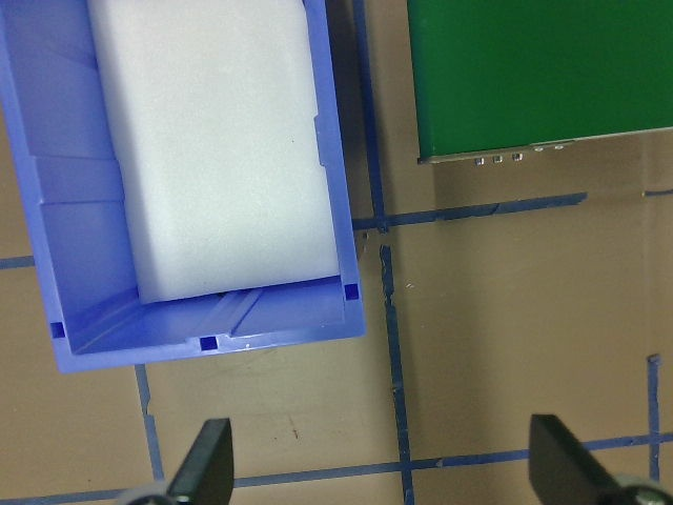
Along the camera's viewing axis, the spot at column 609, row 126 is 14 inches out.
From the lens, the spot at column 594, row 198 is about 17 inches away.
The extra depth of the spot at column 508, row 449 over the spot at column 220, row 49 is 3 inches.
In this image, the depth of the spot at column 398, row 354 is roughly 18 inches.
